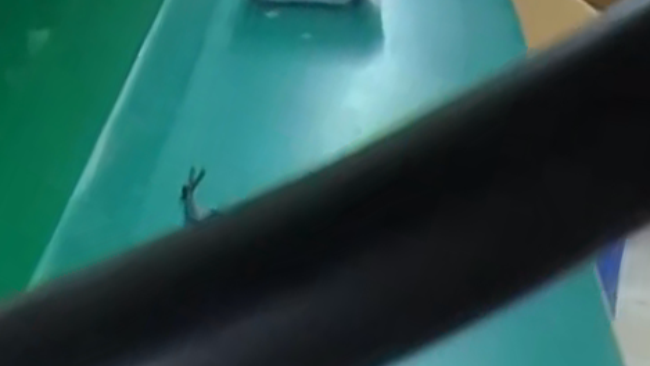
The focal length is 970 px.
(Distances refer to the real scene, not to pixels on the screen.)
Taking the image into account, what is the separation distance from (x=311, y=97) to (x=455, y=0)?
0.931ft

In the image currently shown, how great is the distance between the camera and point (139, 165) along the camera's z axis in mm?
722

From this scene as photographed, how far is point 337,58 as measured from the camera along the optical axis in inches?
36.05

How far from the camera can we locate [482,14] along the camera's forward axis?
102.8cm

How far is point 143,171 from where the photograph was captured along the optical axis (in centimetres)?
71.8

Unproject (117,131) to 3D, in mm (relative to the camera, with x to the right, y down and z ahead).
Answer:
(-157, -40, 735)

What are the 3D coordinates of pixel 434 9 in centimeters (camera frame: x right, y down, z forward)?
(11.6, -18.5, 102.6)

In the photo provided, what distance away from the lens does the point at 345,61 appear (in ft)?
3.016

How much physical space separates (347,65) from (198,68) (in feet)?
0.488

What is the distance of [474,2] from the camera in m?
1.047

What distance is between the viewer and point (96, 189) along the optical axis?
68.7 cm

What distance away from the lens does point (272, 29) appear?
0.959 metres

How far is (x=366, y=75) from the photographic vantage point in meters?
0.901

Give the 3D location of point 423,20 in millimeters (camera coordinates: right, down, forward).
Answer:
(103, -170, 1008)
